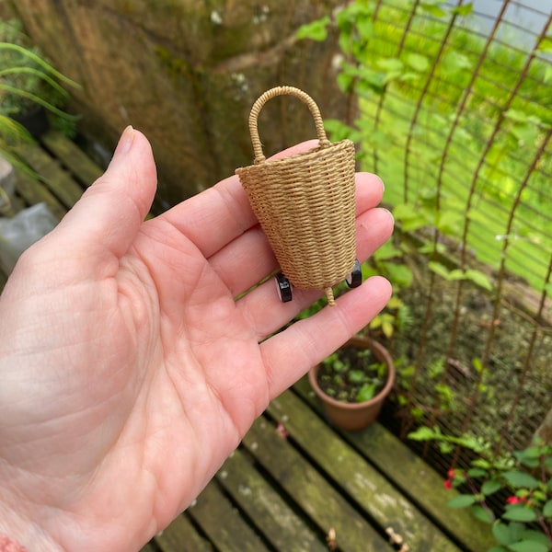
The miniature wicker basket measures 1.5 inches across.
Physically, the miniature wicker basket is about 3.2 inches in length.
